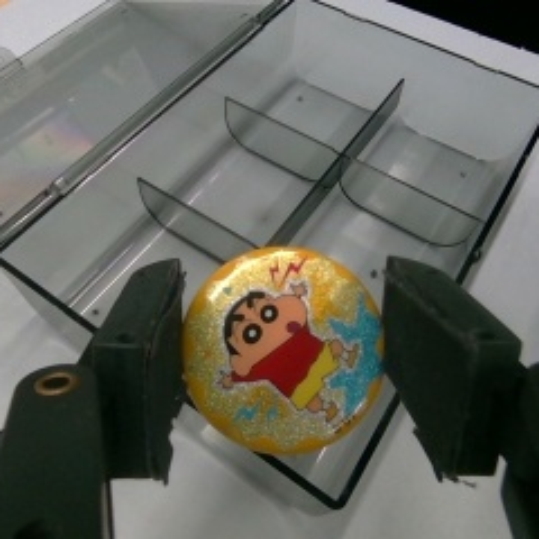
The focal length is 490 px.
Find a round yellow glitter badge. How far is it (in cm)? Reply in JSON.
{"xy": [281, 320], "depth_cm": 8.8}
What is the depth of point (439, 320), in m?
0.074
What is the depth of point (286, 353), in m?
0.088
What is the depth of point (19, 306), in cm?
18.8
